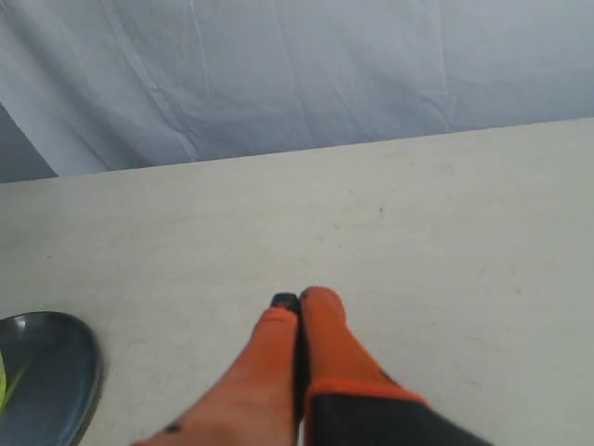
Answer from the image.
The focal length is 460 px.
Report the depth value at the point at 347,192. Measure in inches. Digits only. 23.0
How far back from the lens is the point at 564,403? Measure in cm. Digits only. 31.5
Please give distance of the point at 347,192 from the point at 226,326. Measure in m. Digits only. 0.234
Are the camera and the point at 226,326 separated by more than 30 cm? yep
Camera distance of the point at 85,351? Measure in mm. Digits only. 443
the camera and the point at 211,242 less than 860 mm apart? yep
